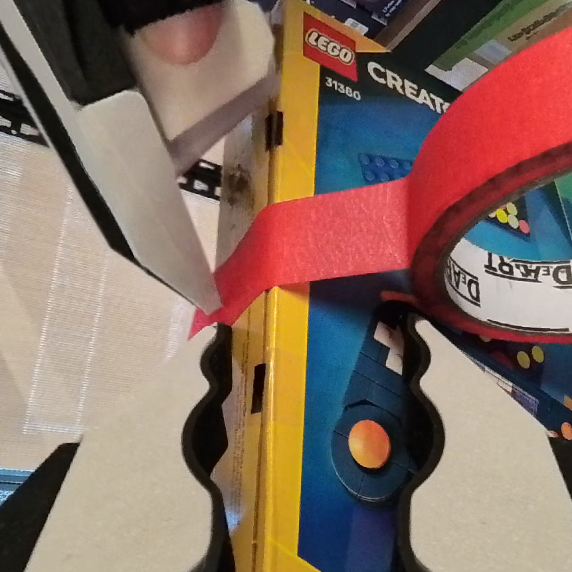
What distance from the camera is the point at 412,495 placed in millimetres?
77

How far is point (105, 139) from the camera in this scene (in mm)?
133

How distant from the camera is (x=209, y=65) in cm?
14.7

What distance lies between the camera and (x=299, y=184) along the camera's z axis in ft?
0.516

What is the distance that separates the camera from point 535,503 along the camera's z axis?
0.240 ft

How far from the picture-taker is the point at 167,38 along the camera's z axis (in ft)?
0.452

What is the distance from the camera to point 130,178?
0.139m

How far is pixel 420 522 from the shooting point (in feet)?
0.234

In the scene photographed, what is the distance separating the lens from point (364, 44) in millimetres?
198
